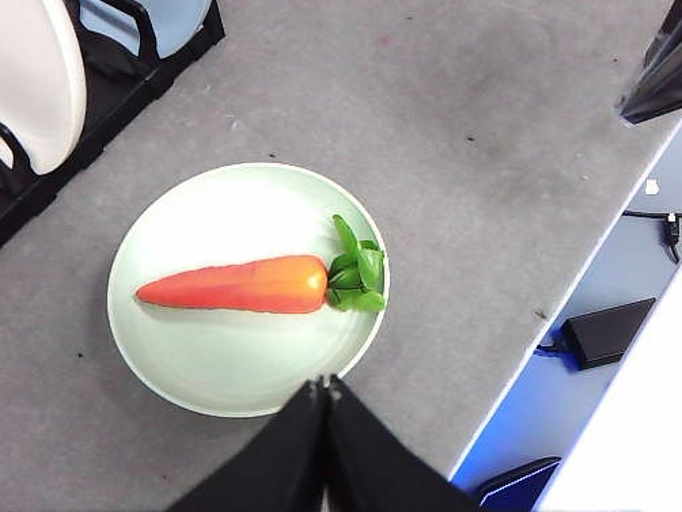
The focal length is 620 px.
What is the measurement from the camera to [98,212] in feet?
1.64

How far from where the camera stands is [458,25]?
0.58 meters

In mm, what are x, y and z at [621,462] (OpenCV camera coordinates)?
(166, 123, 369)

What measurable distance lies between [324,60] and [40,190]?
26.9 centimetres

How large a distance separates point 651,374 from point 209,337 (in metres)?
0.29

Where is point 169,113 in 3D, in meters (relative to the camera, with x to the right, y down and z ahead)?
(-0.151, -0.126, 0.544)

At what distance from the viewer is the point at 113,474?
0.40 metres

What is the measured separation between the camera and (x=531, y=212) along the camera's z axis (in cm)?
48.4

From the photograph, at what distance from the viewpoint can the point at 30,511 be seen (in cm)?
39.1

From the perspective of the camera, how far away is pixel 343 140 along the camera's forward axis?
1.716 feet

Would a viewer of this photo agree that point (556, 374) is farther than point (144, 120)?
Yes

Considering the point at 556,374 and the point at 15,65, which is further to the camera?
the point at 556,374

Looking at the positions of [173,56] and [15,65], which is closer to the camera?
[15,65]

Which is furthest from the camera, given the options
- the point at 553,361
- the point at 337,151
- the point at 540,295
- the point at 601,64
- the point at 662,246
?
the point at 662,246

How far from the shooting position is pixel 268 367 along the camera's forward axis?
1.391 ft

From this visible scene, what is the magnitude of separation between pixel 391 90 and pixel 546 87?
132 millimetres

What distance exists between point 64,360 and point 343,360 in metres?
0.20

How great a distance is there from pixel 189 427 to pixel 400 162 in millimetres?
264

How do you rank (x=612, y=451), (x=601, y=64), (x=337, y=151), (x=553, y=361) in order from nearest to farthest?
(x=612, y=451) → (x=337, y=151) → (x=601, y=64) → (x=553, y=361)

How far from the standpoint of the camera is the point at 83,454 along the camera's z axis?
0.41 metres

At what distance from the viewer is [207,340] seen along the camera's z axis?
437 millimetres

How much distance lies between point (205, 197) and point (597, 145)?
31.7cm

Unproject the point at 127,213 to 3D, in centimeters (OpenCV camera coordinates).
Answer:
(-17.3, -3.4, 49.7)
